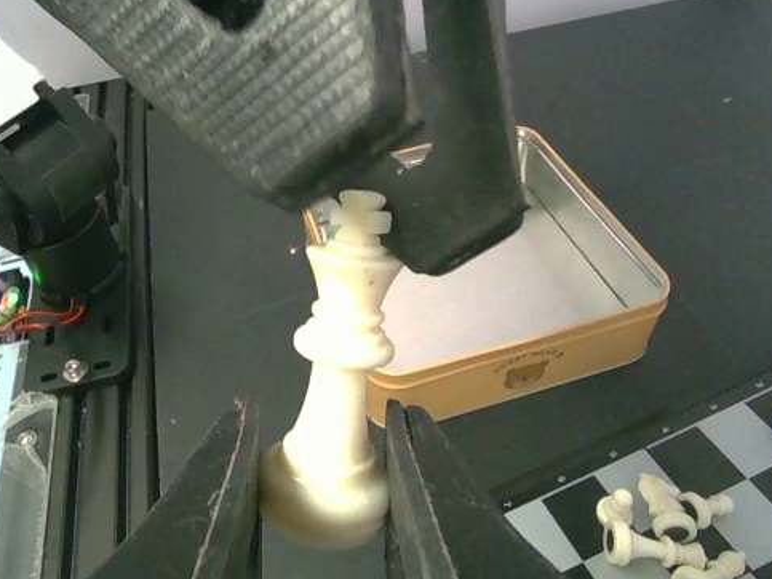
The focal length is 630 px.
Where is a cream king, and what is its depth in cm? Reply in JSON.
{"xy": [341, 319], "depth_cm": 8.6}
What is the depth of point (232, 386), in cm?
39.8
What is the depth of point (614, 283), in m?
0.405
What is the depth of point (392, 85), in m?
0.053
